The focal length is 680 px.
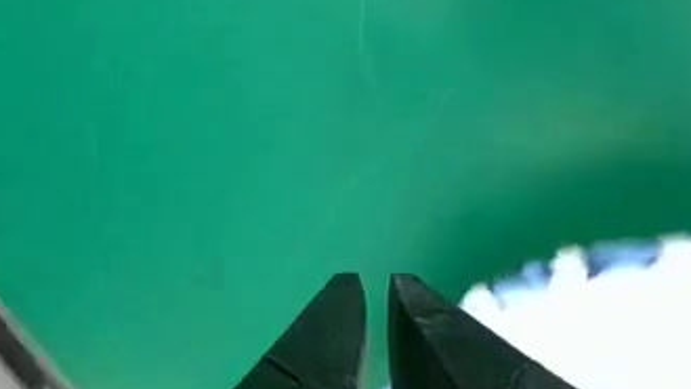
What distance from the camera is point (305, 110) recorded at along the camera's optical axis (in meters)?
0.26

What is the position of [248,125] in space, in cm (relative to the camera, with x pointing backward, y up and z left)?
(-26.4, 2.6, 3.7)

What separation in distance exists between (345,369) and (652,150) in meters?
0.19

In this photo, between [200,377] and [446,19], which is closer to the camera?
[446,19]

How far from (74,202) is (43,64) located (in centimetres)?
6.1

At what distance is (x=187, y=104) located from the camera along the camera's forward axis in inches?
10.56

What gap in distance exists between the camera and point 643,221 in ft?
0.77

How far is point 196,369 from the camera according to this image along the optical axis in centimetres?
30.9

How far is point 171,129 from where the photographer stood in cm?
27.4

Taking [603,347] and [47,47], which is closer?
[603,347]

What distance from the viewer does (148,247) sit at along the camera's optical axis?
11.59 inches

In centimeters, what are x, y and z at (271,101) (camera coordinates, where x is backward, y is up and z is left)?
(-25.9, 3.5, 2.8)

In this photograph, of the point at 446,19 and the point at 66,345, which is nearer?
the point at 446,19

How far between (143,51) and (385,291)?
0.13 m

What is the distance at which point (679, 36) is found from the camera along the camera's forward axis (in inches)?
8.51

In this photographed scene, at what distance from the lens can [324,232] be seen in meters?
0.27

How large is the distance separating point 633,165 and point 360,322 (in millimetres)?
171

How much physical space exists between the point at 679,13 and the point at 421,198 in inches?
4.03

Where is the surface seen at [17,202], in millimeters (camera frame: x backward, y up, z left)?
(-308, -4, 149)

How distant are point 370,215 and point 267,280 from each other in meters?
0.06

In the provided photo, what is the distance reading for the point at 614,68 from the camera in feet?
0.74
